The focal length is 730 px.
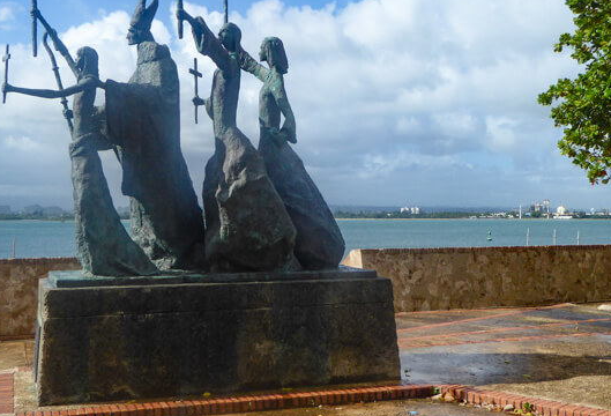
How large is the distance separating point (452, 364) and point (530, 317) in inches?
210

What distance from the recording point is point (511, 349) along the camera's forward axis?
9.73m

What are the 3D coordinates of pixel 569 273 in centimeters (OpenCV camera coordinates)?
(570, 140, 1605)

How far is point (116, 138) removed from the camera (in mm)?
7337

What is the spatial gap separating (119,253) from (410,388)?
3071 millimetres

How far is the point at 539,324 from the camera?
12.4 metres

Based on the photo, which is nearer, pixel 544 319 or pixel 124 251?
pixel 124 251

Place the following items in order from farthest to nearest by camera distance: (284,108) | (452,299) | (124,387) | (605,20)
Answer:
(452,299) > (605,20) > (284,108) > (124,387)

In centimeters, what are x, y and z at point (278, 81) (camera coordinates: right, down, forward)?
(-29, -138, 792)

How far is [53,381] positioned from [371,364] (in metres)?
3.06

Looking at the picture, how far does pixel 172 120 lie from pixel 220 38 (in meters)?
1.21

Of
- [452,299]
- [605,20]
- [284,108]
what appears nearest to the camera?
[284,108]

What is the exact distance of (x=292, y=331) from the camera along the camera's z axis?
283 inches

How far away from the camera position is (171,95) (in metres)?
7.65

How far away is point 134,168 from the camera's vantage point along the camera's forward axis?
7.45 meters

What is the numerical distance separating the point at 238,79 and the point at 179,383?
3.27 m

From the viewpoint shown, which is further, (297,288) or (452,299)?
(452,299)

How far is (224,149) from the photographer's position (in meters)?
7.53

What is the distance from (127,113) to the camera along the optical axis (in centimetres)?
732

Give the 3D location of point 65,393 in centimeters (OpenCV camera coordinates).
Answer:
(-210, 161, 639)

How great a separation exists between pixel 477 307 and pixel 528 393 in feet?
27.3

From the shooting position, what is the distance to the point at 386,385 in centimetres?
733

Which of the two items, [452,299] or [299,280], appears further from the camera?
[452,299]
